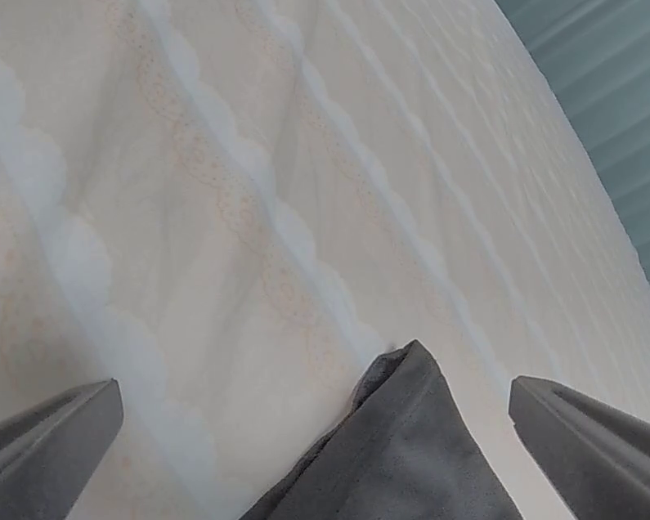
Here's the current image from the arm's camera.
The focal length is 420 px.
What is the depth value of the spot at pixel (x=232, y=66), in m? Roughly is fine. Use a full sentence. Seen from the camera, the spot at pixel (x=232, y=66) lies at a depth of 0.17 m.
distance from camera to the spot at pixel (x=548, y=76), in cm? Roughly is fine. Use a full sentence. The spot at pixel (x=548, y=76) lies at roughly 115 cm from the camera.
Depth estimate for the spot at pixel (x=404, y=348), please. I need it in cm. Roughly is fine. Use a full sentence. The camera sees the spot at pixel (x=404, y=348) at a depth of 18 cm.
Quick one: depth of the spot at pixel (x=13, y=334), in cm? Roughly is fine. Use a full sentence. The depth of the spot at pixel (x=13, y=334) is 9 cm.
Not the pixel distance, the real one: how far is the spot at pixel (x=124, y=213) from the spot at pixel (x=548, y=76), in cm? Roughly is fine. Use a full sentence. The vector from the spot at pixel (x=124, y=213) to the spot at pixel (x=548, y=76) has a length of 140 cm.
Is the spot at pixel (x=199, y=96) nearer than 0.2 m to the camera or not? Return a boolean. true
